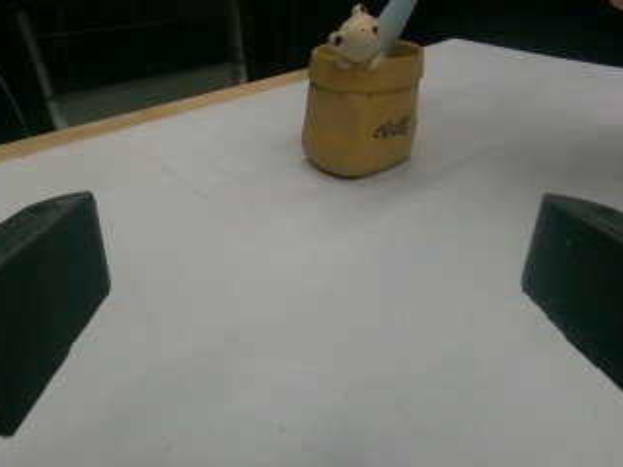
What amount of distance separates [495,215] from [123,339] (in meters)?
0.217

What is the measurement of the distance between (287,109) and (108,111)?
1.426 metres

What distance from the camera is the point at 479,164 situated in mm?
316

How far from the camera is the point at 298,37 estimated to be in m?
1.894

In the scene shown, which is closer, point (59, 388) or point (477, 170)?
point (59, 388)

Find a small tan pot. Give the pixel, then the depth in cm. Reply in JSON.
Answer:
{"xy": [363, 117], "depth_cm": 27.2}

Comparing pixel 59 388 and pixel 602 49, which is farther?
pixel 602 49

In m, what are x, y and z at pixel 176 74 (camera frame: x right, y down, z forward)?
(-0.547, -0.641, 1.684)

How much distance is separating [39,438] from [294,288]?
0.385 ft

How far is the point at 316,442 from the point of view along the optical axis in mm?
144

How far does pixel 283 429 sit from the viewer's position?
0.149 meters

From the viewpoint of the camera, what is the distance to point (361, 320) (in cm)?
19.1

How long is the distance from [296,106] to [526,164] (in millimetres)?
218

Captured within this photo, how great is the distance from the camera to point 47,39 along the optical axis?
1.360 metres

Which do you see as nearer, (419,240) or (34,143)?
(419,240)

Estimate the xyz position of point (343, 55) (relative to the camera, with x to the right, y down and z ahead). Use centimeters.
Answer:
(1.9, -10.4, 24.8)

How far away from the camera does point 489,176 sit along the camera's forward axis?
0.987ft

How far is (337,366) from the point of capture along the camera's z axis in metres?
0.170
